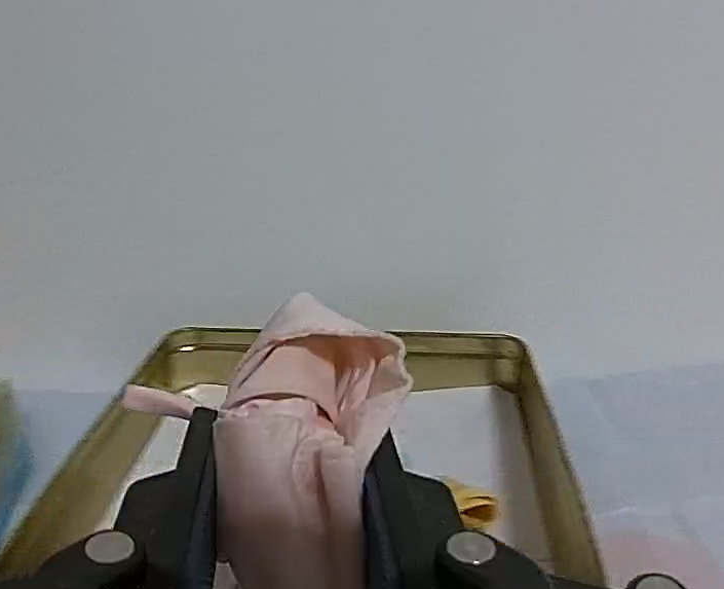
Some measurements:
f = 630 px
Depth of the spot at pixel [631, 416] from the viewer? Roughly is fine. around 313 mm
Please identify which of the spot at pixel [73, 341] and the bunched peach-pink cloth at [312, 431] is nearest the camera. the bunched peach-pink cloth at [312, 431]
Range to the spot at pixel [488, 121]? Roughly is fine. around 291 mm
What's the distance from my viewpoint to the spot at pixel [488, 134]? Roughly is fine. around 294 mm
How far is the spot at pixel [256, 131] from where the picture was taken? Roughly is fine. around 285 mm
